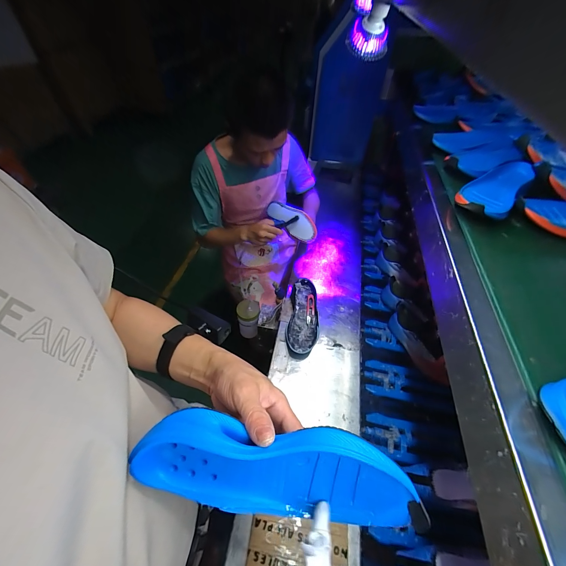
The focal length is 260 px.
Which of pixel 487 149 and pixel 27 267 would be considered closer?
pixel 27 267

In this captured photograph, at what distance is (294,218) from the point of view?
83.9 centimetres

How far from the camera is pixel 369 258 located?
104.3 centimetres

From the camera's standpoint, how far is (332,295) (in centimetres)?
87.3

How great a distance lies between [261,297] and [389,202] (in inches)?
28.45

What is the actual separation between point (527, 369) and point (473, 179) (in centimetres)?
41.6

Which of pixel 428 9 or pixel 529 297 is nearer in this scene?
pixel 529 297

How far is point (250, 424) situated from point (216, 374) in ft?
0.272

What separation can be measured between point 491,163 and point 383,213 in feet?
1.897

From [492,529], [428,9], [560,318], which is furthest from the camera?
[428,9]

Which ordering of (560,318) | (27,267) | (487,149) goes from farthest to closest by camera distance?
(487,149) → (560,318) → (27,267)

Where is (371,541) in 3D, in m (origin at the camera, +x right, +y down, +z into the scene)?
(0.177, 0.516, 0.524)

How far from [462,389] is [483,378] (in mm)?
42

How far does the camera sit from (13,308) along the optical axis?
0.188 m

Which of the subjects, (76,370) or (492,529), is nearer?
(76,370)

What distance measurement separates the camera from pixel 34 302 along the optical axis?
7.94 inches

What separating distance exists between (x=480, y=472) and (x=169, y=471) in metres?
0.331

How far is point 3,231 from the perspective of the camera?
20.0 centimetres

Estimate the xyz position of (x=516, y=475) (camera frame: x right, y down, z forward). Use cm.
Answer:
(22.2, 18.3, 24.9)

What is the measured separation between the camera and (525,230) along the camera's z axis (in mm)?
499

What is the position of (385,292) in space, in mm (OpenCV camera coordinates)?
(339, 33, 863)

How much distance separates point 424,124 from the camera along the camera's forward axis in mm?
828

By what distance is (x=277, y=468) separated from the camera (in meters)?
0.244
